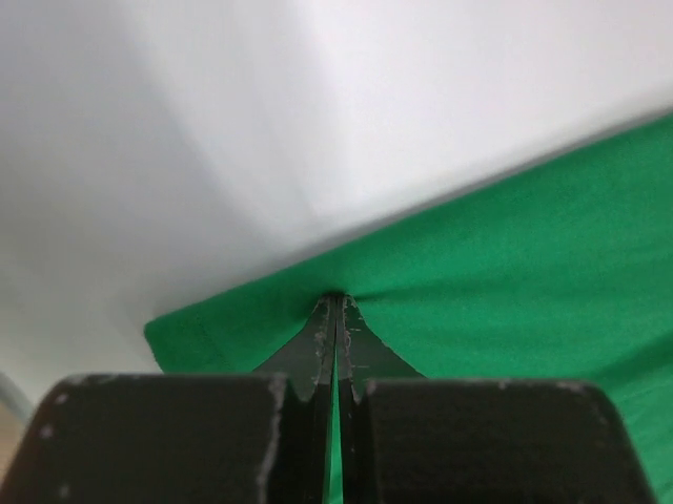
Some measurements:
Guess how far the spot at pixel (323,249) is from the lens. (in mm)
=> ~144mm
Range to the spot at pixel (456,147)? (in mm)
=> ~135mm
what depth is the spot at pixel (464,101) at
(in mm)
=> ~130mm
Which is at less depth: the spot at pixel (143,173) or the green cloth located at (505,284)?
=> The spot at pixel (143,173)
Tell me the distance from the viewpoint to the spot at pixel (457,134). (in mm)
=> ~134mm
